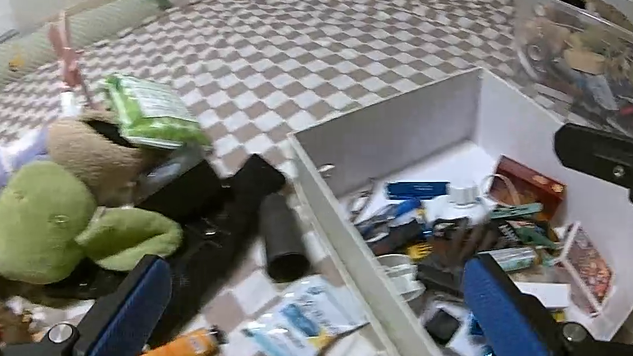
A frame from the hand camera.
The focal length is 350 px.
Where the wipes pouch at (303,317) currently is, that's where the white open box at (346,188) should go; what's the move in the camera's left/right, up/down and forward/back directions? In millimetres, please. 49 mm left / 109 mm down / 118 mm back
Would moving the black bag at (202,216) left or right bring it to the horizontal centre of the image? Right
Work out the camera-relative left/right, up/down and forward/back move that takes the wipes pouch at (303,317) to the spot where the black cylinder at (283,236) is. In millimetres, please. 21 mm left / 67 mm up / 45 mm forward
